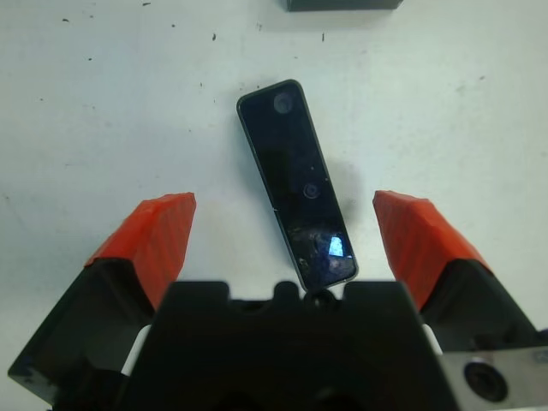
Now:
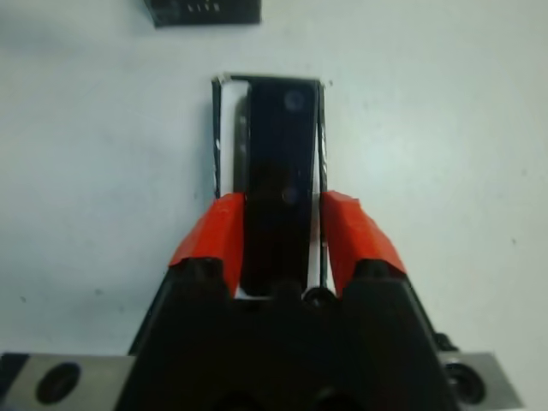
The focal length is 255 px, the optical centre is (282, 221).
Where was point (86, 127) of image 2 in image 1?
out of view
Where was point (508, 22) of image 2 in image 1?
out of view
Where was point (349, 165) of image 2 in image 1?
out of view
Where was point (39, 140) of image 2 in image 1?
out of view
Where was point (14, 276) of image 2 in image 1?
[49, 16]
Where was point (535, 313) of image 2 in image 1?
out of view
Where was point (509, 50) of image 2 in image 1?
out of view
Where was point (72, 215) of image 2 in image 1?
out of view
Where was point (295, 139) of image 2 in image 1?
moved
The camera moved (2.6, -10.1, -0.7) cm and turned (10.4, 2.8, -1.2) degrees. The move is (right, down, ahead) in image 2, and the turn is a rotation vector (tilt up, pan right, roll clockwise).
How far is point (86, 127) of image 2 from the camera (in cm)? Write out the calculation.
Match in image 1: out of view, so can't triangulate
Estimated depth ≈ 12.5 cm
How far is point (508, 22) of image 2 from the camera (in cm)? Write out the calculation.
Match in image 1: out of view, so can't triangulate
Estimated depth ≈ 14.9 cm
